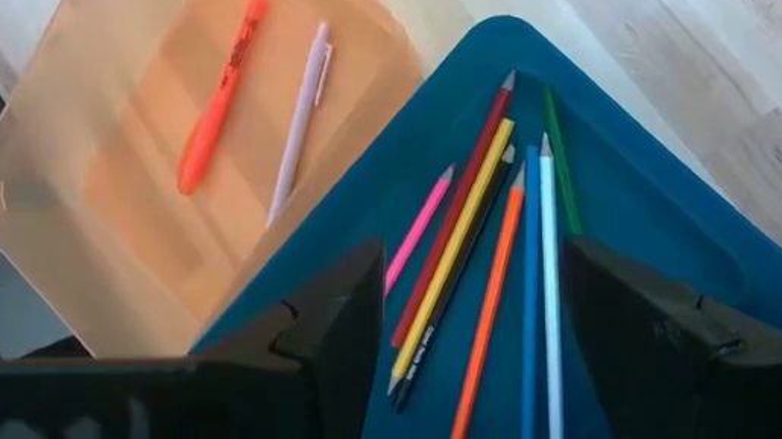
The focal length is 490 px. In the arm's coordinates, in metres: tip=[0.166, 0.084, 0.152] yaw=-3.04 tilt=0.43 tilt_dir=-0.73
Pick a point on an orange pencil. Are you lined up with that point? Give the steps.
Orange pencil: pixel (513, 204)
Where the gripper would land: (534, 190)
Offset right in the image ≈ -0.011 m
Offset up in the image ≈ -0.008 m
Image right, in the arm's axes = (cos(yaw), sin(yaw)) = (cos(-3.04), sin(-3.04)) = (-0.995, -0.101)
Image up, in the arm's axes = (-sin(yaw), cos(yaw)) = (0.101, -0.995)
Move = offset right × image right + offset up × image up = -0.011 × (-0.995, -0.101) + (-0.008) × (0.101, -0.995) = (0.010, 0.009) m
Target = tip + move = (0.166, 0.084) + (0.010, 0.009) = (0.176, 0.093) m
Distance to move = √(0.010² + 0.009²) = 0.013 m
Lined up (within 0.02 m)? 0.013 < 0.02, so yes
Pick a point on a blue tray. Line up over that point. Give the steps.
Blue tray: pixel (659, 217)
Where the gripper would land: (534, 190)
Offset right in the image ≈ 0.063 m
Offset up in the image ≈ -0.014 m
Image right, in the arm's axes = (cos(yaw), sin(yaw)) = (cos(-3.04), sin(-3.04)) = (-0.995, -0.101)
Image up, in the arm's axes = (-sin(yaw), cos(yaw)) = (0.101, -0.995)
Move = offset right × image right + offset up × image up = 0.063 × (-0.995, -0.101) + (-0.014) × (0.101, -0.995) = (-0.064, 0.008) m
Target = tip + move = (0.166, 0.084) + (-0.064, 0.008) = (0.102, 0.092) m
Distance to move = √((-0.064)² + 0.008²) = 0.064 m
Lined up to begin with (within 0.02 m)? 0.064 ≥ 0.02, so no
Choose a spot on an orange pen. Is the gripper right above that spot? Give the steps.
Orange pen: pixel (198, 155)
Where the gripper would land: (534, 190)
Offset right in the image ≈ -0.220 m
Offset up in the image ≈ 0.016 m
Image right, in the arm's axes = (cos(yaw), sin(yaw)) = (cos(-3.04), sin(-3.04)) = (-0.995, -0.101)
Image up, in the arm's axes = (-sin(yaw), cos(yaw)) = (0.101, -0.995)
Move = offset right × image right + offset up × image up = -0.220 × (-0.995, -0.101) + 0.016 × (0.101, -0.995) = (0.221, 0.006) m
Target = tip + move = (0.166, 0.084) + (0.221, 0.006) = (0.387, 0.090) m
Distance to move = √(0.221² + 0.006²) = 0.221 m
Lined up (within 0.02 m)? 0.221 ≥ 0.02, so no
